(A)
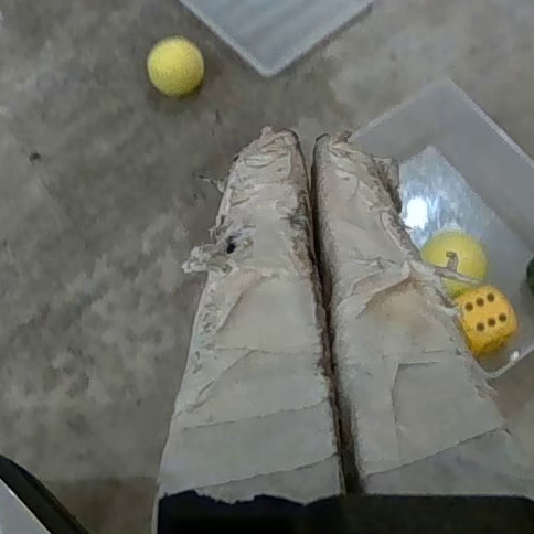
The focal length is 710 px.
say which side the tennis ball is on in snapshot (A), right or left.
Left.
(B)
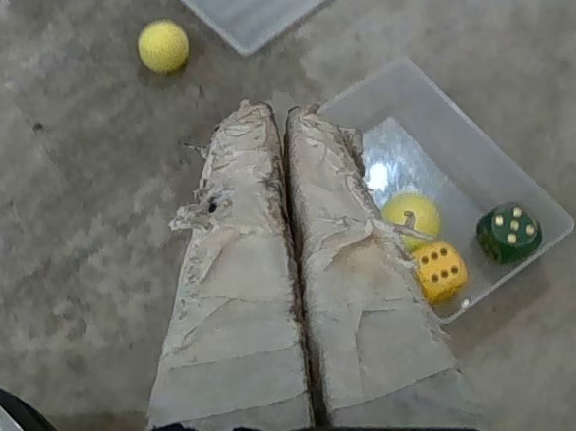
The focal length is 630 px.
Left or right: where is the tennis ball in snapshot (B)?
Left.
